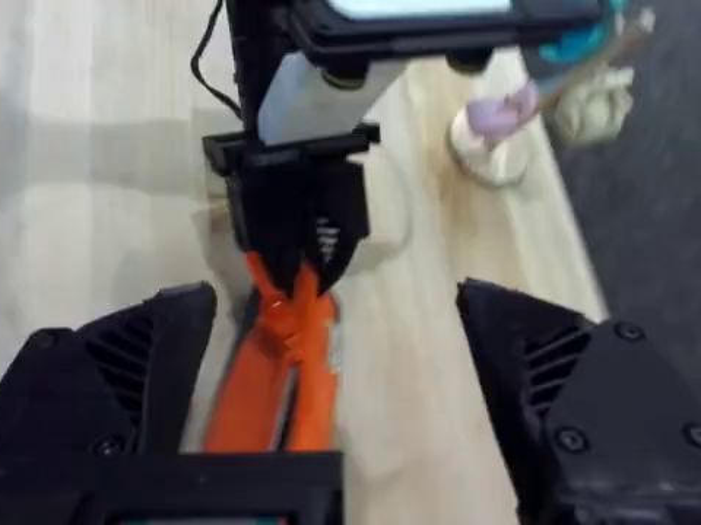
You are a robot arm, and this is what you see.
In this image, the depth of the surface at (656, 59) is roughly 252.7 cm.
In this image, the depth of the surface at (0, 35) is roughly 43.3 cm.
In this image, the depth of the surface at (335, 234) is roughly 36.4 cm.
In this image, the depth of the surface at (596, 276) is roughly 185.7 cm.
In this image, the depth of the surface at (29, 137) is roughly 41.4 cm.
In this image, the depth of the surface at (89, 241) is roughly 40.5 cm.
